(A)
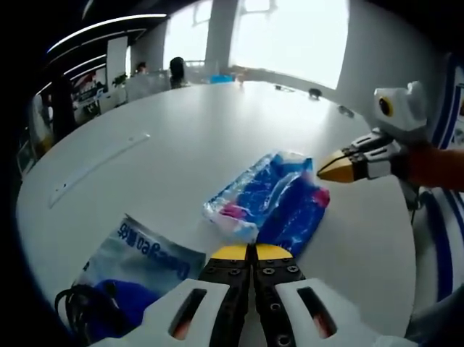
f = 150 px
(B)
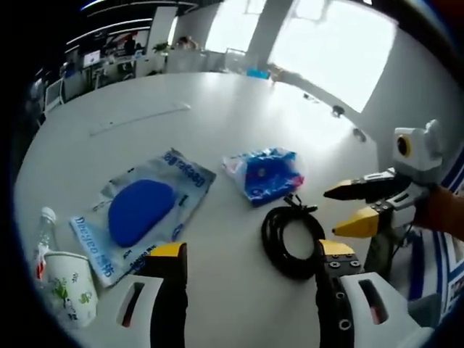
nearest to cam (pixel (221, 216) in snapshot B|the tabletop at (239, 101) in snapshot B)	pixel (221, 216) in snapshot B
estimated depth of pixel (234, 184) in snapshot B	24.6 cm
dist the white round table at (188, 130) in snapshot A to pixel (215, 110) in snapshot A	15.9 cm
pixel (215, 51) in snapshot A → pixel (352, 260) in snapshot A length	305.2 cm
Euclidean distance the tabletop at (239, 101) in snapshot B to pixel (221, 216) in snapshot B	47.2 cm
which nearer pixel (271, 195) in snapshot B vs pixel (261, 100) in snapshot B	pixel (271, 195) in snapshot B
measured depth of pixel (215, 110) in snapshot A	43.3 cm
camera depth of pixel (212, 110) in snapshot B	41.7 cm
